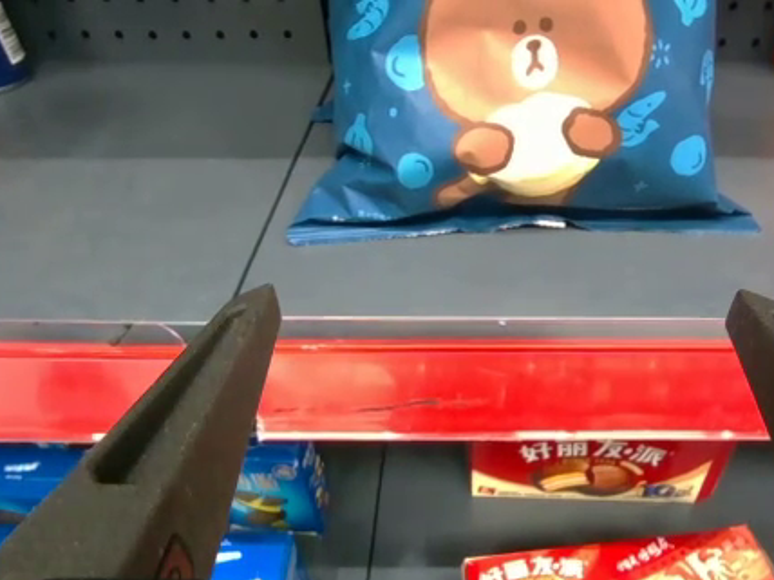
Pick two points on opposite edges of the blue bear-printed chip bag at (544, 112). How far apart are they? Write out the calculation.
True size ≈ 15.9 cm
Endpoints: (336, 121), (708, 106)
Size in pixels = √((708 - 336)² + (121 - 106)²) = 372 px
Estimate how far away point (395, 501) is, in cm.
60.6
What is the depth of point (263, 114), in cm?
37.0
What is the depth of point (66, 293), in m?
0.247
